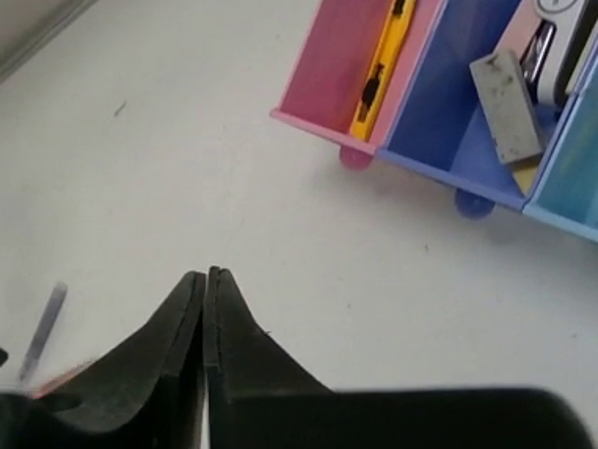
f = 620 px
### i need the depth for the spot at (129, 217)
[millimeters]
Approx. 522 mm.

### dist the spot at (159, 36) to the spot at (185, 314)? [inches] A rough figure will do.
Approx. 19 in.

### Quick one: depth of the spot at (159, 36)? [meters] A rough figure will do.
Approx. 0.54 m.

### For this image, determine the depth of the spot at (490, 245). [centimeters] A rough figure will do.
Approx. 34 cm.

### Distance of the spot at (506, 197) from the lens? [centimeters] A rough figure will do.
Approx. 26 cm.

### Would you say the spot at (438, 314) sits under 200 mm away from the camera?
No.

